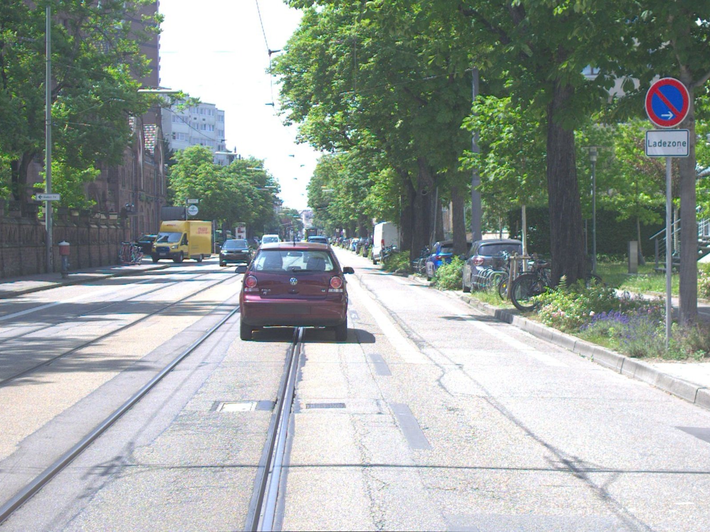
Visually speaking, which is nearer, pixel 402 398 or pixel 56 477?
pixel 56 477

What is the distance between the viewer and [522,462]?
10.6 metres

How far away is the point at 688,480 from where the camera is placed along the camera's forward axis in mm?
9911

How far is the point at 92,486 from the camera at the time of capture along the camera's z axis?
9.36 meters

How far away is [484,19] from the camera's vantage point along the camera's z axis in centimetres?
2857

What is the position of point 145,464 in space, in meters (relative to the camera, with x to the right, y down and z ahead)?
(-1.41, 1.32, 10.19)

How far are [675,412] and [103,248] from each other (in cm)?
6337

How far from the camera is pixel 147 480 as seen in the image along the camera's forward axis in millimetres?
9439

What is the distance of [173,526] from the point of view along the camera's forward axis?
8.02 m

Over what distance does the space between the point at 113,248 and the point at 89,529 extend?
71.8 metres

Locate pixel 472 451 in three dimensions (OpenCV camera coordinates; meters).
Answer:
(0.86, 1.34, 11.13)

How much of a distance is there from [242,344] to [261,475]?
1160 centimetres

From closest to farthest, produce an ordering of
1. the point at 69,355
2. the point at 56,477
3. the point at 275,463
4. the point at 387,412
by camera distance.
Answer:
the point at 56,477, the point at 275,463, the point at 387,412, the point at 69,355

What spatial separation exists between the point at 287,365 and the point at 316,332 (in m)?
3.74

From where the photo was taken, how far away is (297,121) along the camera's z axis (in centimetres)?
7962

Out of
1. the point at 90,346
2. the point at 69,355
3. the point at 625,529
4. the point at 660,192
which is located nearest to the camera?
the point at 625,529

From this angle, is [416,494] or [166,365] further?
[166,365]

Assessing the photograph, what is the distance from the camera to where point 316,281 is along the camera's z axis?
2175cm

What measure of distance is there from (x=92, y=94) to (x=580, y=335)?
157ft

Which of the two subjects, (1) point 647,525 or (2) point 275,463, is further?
(2) point 275,463

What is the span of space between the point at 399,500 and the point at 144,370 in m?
8.79

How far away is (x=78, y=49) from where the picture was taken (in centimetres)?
7300

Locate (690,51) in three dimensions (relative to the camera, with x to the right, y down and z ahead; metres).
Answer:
(4.26, -2.70, 19.35)
